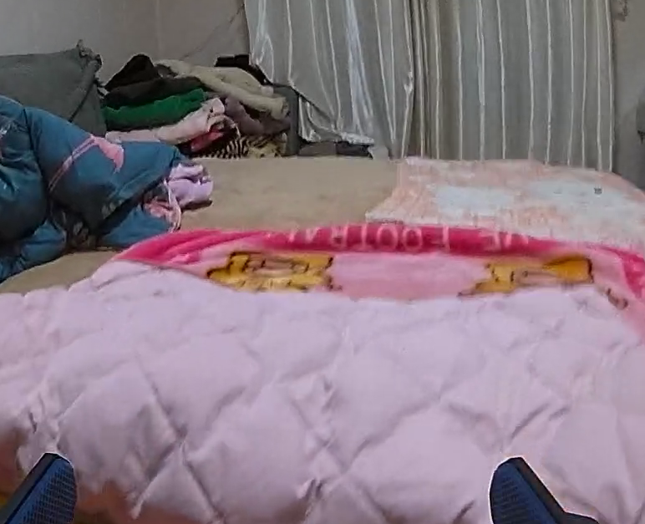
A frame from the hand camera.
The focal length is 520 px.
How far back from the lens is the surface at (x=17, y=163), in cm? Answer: Roughly 90.2 centimeters
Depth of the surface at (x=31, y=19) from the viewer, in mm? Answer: Roughly 1957 millimeters
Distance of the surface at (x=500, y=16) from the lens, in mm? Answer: Roughly 2508 millimeters
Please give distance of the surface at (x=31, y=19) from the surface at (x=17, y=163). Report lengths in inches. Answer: Roughly 63.6 inches
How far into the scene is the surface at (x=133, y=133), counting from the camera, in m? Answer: Roughly 2.242 meters
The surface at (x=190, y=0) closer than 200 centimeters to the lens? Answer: No
